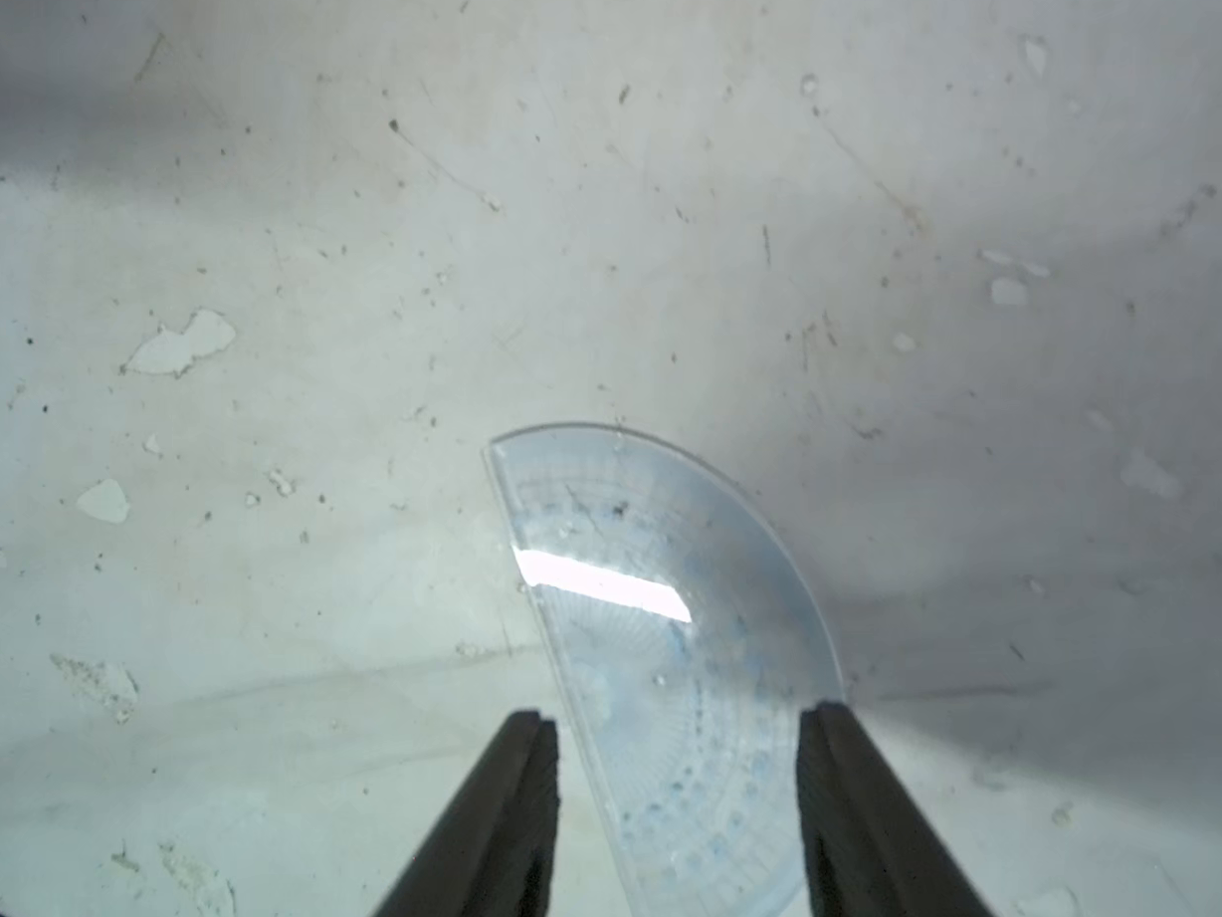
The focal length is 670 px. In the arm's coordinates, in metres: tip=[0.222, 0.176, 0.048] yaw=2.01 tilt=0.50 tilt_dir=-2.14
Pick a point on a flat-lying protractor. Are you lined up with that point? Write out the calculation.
Flat-lying protractor: at (657, 677)
Where the gripper would land: (728, 632)
Gap right in the picture: about -0.015 m
Gap up in the picture: about -0.011 m
Picture right, in the arm's axes = (cos(yaw), sin(yaw)) = (cos(2.01), sin(2.01)) = (-0.425, 0.905)
Picture up, in the arm's axes = (-sin(yaw), cos(yaw)) = (-0.905, -0.425)
Move = gap right * picture right + gap up * picture up = -0.015 * (-0.425, 0.905) + (-0.011) * (-0.905, -0.425) = (0.016, -0.009) m
Target = tip + move = (0.222, 0.176) + (0.016, -0.009) = (0.238, 0.167) m
Distance to move = sqrt(0.016^2 + (-0.009)^2) = 0.018 m
Lined up (within 0.02 m)? 0.018 < 0.02, so yes
